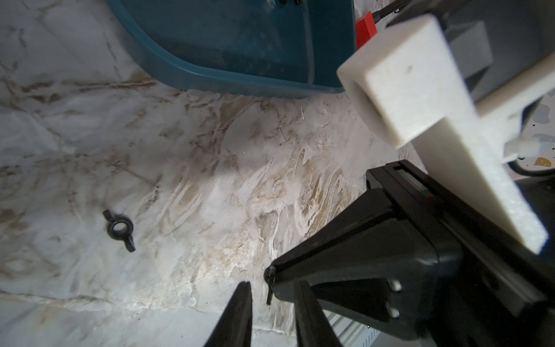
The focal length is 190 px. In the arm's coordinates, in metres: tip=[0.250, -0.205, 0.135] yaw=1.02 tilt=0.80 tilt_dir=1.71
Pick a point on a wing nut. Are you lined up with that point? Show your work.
Wing nut: at (120, 230)
Spot straight below the gripper: (197, 237)
Error right in the image ≈ -0.059 m
Error up in the image ≈ 0.016 m
Image right, in the arm's axes = (cos(yaw), sin(yaw)) = (cos(1.02), sin(1.02)) = (0.523, 0.852)
Image up, in the arm's axes = (-sin(yaw), cos(yaw)) = (-0.852, 0.523)
Move = error right · image right + error up · image up = -0.059 · (0.523, 0.852) + 0.016 · (-0.852, 0.523) = (-0.044, -0.042) m
New position = tip + move = (0.250, -0.205) + (-0.044, -0.042) = (0.206, -0.247) m
Distance to move = √((-0.044)² + (-0.042)²) = 0.061 m
Lined up (within 0.02 m)? 0.061 ≥ 0.02, so no
